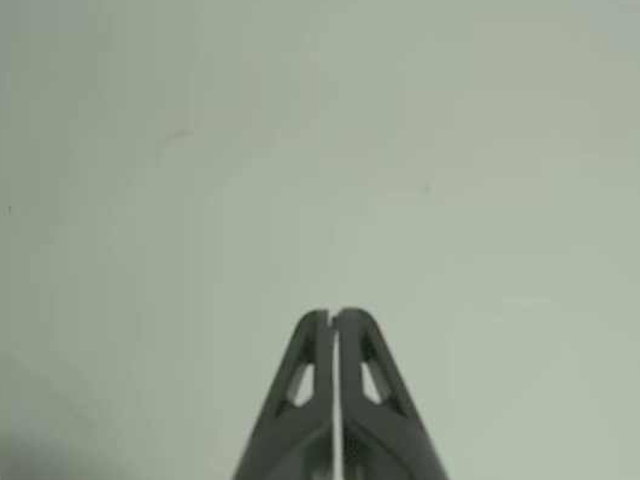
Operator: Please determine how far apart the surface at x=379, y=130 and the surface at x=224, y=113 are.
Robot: 5.7 in
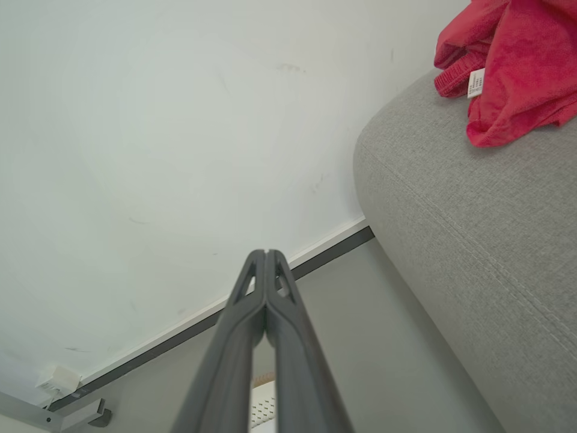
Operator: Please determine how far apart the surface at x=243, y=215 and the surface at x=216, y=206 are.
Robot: 2.4 in
